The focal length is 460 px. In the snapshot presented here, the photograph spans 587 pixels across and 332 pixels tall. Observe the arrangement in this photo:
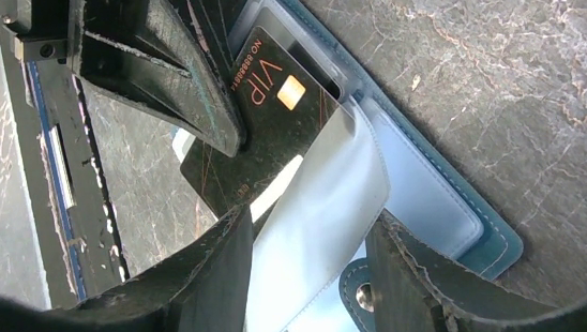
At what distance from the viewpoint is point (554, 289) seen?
0.133 m

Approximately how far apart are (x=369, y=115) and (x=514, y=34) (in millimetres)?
54

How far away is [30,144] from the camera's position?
0.402 m

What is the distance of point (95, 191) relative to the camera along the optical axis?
32.7 cm

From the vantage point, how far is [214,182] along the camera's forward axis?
208 mm

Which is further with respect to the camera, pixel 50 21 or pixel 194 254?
pixel 50 21

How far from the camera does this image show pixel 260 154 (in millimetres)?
187

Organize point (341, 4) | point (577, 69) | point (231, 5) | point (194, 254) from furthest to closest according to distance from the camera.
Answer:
1. point (231, 5)
2. point (341, 4)
3. point (577, 69)
4. point (194, 254)

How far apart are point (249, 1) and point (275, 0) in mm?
15

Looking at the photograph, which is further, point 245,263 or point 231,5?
point 231,5

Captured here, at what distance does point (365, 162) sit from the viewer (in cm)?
16.0

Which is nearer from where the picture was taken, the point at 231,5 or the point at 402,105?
the point at 402,105

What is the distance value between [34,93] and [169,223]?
8.32 inches

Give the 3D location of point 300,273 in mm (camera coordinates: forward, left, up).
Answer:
(175, -3, -40)

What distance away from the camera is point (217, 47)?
18.8cm

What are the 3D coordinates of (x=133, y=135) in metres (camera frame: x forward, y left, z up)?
(0.294, 0.100, 0.019)

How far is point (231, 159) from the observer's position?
0.199m

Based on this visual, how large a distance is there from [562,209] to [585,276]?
20mm

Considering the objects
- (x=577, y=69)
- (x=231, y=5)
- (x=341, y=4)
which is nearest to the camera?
(x=577, y=69)

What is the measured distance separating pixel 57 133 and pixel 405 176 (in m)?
0.311

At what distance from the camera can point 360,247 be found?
172 mm

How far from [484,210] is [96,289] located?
282mm

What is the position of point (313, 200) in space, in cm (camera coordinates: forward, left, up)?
(17.1, -0.8, -1.3)
